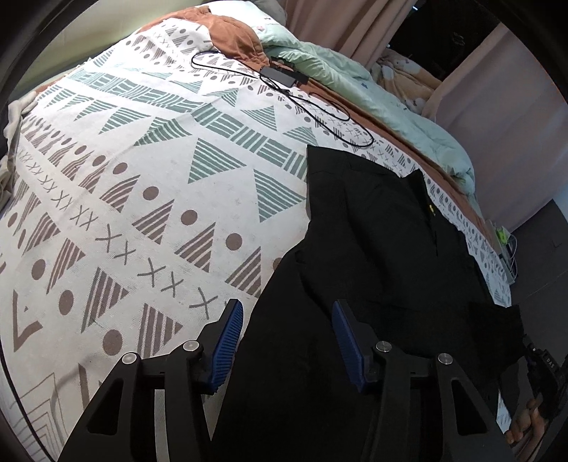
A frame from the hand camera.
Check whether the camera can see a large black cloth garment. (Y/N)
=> Y
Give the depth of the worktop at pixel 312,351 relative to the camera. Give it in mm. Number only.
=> worktop not visible
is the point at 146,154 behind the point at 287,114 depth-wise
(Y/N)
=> N
